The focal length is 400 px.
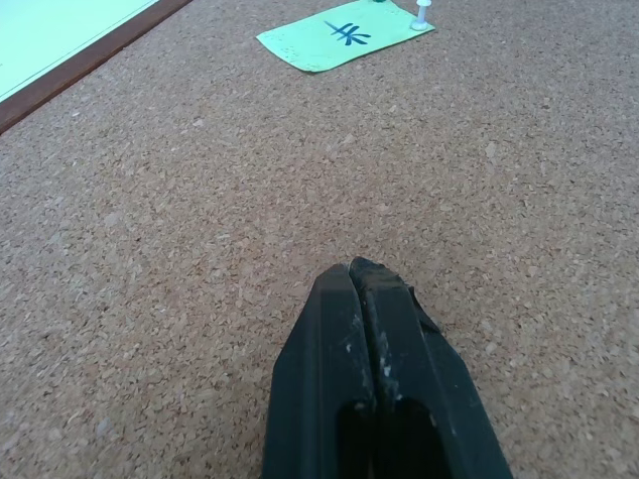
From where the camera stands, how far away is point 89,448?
0.284ft

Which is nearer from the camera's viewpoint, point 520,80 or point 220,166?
point 220,166

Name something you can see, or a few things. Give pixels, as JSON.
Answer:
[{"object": "white pushpin", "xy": [422, 9]}]

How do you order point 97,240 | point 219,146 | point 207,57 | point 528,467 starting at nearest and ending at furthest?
point 528,467
point 97,240
point 219,146
point 207,57

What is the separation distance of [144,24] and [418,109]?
166 millimetres

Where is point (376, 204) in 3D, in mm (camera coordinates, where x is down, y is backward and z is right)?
(-11, -124, 18)

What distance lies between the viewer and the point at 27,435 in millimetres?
89

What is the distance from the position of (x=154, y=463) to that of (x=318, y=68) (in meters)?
0.160

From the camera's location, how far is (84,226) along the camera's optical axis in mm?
128

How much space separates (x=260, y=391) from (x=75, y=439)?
4.3 cm

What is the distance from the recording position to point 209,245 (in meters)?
0.119

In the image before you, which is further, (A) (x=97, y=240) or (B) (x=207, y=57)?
(B) (x=207, y=57)

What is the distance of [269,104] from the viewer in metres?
0.163

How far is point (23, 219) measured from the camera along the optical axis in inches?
5.20

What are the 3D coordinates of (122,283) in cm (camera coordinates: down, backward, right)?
(1.3, -11.3, -5.6)

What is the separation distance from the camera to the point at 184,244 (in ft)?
0.393

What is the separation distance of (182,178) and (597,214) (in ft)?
0.434

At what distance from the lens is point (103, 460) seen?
0.278 feet
